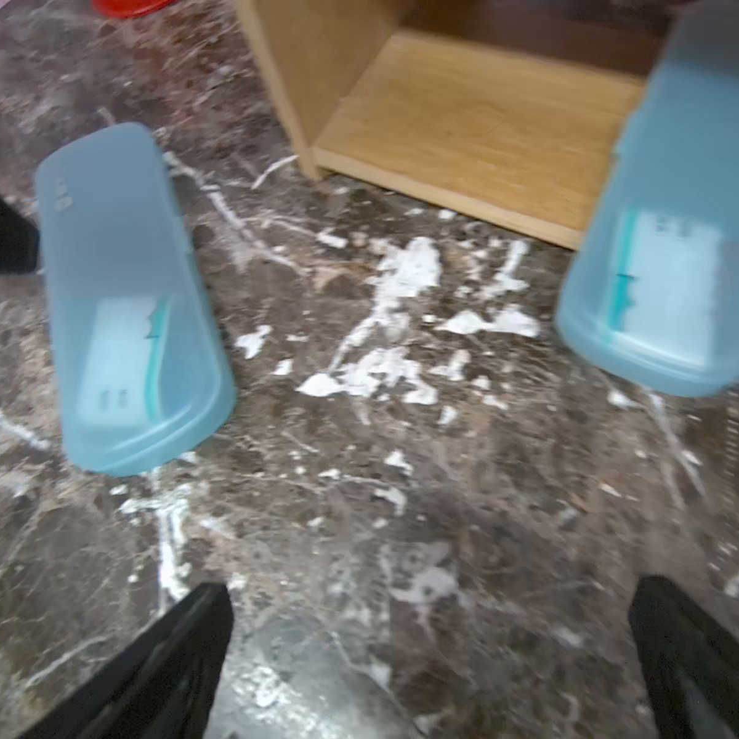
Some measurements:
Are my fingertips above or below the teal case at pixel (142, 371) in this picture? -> below
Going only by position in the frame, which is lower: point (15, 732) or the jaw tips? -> point (15, 732)
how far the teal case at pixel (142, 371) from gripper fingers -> 17.8cm
